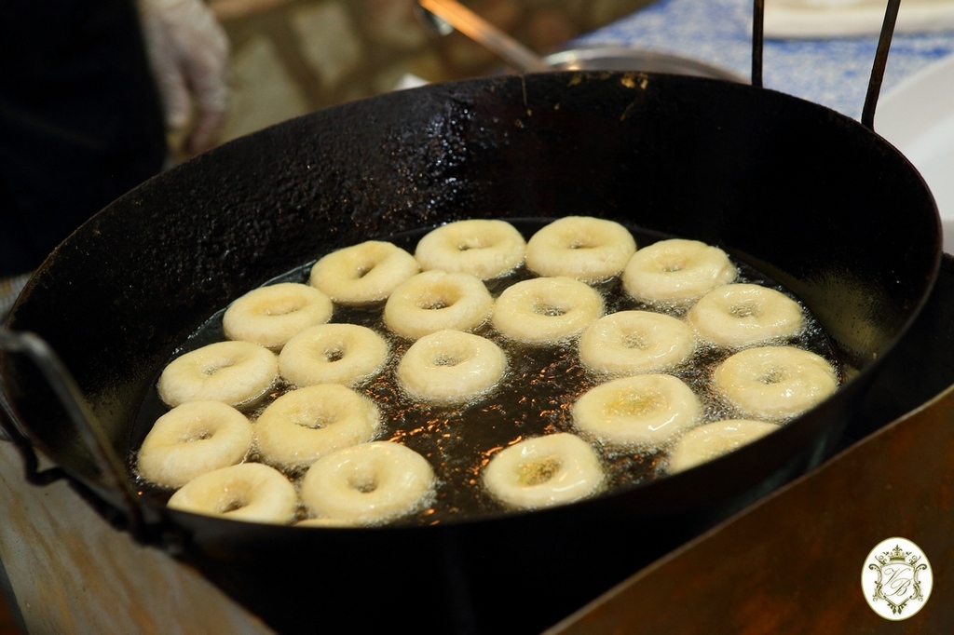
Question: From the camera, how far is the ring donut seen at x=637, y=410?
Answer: I'd say 80.2 cm.

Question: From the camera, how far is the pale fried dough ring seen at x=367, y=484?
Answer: I'd say 76.7 cm.

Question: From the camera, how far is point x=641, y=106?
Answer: I'd say 96.6 cm.

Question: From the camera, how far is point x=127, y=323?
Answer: I'd say 87.3 cm.

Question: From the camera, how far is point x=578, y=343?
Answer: I'd say 87.2 cm.

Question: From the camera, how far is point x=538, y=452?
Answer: I'd say 76.9 cm.

